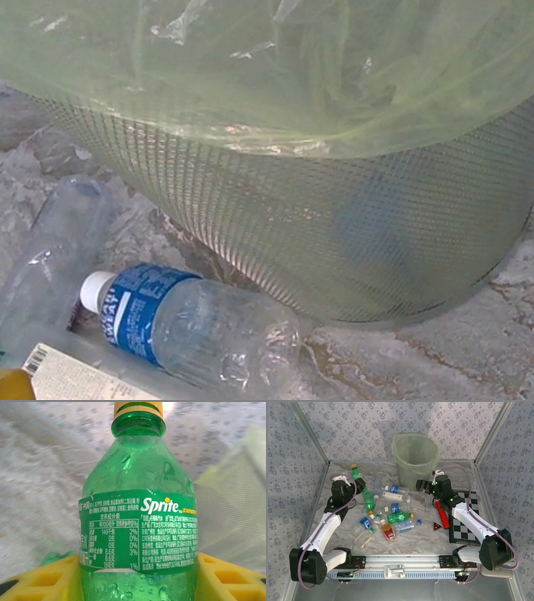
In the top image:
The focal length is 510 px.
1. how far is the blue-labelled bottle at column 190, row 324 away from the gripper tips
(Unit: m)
0.217 meters.
